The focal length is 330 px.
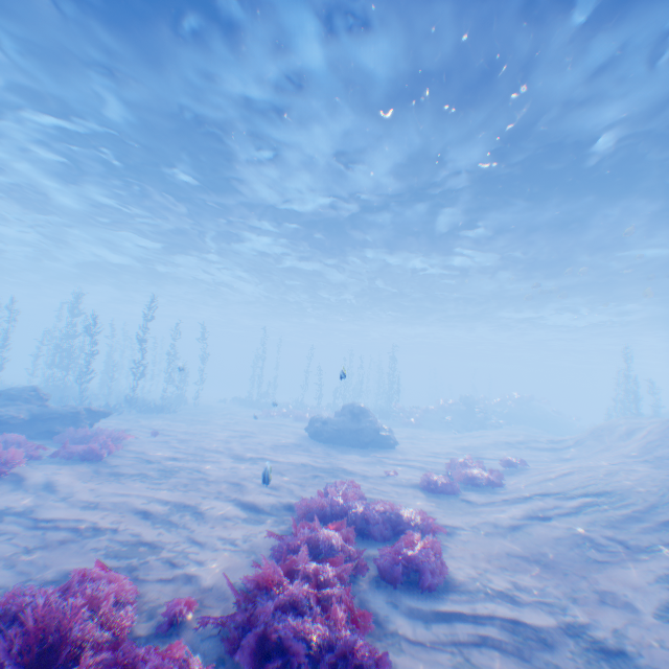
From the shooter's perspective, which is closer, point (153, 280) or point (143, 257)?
point (143, 257)

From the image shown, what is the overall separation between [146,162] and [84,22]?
21.8 ft

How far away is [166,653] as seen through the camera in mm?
3250

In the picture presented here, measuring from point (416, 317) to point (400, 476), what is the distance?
3192cm

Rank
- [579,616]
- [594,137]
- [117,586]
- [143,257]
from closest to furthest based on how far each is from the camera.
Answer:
[117,586] < [579,616] < [594,137] < [143,257]

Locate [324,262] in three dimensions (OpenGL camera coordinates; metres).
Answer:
(-0.80, 5.75, -26.86)

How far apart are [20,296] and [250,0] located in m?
70.3

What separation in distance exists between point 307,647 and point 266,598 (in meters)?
0.74

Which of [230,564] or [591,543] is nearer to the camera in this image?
[230,564]

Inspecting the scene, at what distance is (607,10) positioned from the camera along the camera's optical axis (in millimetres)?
8148

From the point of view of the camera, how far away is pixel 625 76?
9688mm

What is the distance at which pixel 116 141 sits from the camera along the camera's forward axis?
14773mm

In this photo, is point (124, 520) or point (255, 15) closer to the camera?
point (124, 520)

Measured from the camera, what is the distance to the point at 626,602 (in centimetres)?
508

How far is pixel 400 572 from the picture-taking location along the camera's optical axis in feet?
17.8

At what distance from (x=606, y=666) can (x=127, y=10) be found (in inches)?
657

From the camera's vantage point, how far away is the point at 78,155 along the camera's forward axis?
52.6 feet

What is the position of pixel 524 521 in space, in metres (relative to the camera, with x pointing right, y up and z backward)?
(4.58, -4.51, -8.08)

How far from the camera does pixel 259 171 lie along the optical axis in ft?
52.2

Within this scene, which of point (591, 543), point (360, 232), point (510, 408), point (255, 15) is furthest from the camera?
point (510, 408)

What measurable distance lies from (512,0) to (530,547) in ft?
41.2

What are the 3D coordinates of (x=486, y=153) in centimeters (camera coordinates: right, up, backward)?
(601, 716, -1321)

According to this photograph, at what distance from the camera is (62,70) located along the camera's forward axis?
1141 cm
